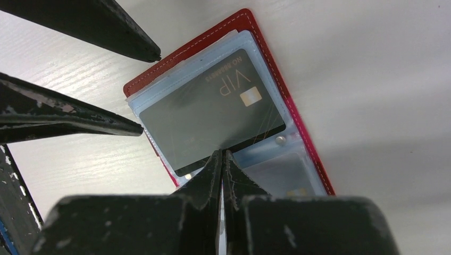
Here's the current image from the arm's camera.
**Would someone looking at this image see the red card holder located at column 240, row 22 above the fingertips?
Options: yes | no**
yes

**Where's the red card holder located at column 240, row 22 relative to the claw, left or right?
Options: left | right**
right

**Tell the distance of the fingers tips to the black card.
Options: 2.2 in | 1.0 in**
1.0 in

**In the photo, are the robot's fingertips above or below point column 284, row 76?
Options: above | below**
below

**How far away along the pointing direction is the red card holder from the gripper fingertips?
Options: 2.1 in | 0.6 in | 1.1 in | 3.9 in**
2.1 in

